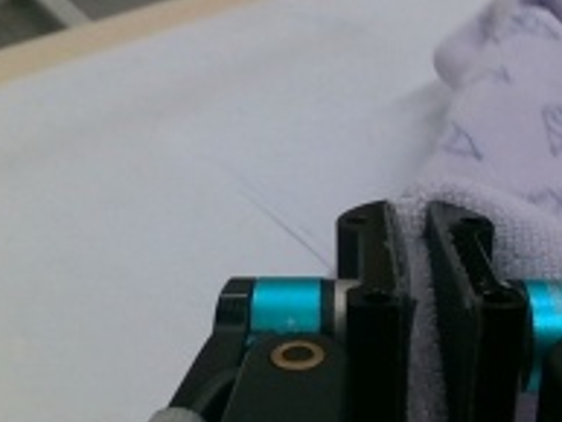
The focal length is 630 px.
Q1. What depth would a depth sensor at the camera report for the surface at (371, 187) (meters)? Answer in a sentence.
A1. Measured from the camera, the surface at (371, 187) is 0.257 meters away.

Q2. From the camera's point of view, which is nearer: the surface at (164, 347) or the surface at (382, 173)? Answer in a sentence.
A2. The nearer to the camera, of the surface at (164, 347) and the surface at (382, 173), is the surface at (164, 347).

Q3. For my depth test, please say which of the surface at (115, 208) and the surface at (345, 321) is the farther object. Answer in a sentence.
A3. Seen from the camera, of the surface at (115, 208) and the surface at (345, 321) the further one is the surface at (115, 208).

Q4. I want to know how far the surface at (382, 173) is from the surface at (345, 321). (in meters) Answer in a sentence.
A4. Taking depth into account, the surface at (382, 173) and the surface at (345, 321) are 0.190 meters apart.

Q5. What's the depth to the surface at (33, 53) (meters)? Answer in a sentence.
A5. The camera sees the surface at (33, 53) at a depth of 0.367 meters.

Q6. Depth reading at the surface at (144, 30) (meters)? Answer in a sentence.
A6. Along the camera's viewing axis, the surface at (144, 30) is 0.368 meters out.

